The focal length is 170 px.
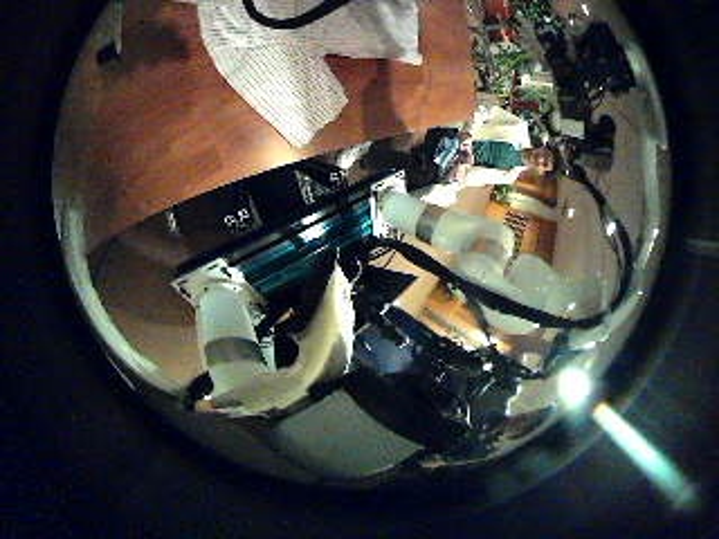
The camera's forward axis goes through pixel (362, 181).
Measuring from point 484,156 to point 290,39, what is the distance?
46.85 inches

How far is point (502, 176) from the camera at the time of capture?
0.938 meters

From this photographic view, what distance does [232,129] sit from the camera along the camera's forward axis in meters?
0.168

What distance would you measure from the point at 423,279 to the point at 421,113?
11.188 ft

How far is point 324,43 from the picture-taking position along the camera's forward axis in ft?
0.606

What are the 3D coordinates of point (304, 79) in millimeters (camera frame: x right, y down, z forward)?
(-76, -134, 196)

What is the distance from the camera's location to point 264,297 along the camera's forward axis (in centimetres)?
28.8

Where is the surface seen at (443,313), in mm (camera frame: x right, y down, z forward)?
(2085, 3360, 3363)

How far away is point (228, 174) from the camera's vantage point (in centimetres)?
17.8

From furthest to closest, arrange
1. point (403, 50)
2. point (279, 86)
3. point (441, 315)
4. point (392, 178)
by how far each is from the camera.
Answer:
point (441, 315)
point (392, 178)
point (403, 50)
point (279, 86)

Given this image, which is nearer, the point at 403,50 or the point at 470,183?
the point at 403,50

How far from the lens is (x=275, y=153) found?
212mm

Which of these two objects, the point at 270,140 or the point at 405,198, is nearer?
the point at 270,140

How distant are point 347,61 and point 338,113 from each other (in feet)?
0.311

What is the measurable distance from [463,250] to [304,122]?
34.2cm

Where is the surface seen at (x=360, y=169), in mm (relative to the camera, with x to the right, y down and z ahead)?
(-10, -88, 1210)

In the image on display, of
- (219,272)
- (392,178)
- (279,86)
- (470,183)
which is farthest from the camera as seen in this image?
(470,183)

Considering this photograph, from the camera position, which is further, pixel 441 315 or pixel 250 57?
pixel 441 315

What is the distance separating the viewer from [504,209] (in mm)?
4472

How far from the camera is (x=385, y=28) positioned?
251 mm

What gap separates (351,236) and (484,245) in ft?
0.972

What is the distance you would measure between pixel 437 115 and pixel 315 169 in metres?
0.369

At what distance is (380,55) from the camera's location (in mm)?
248
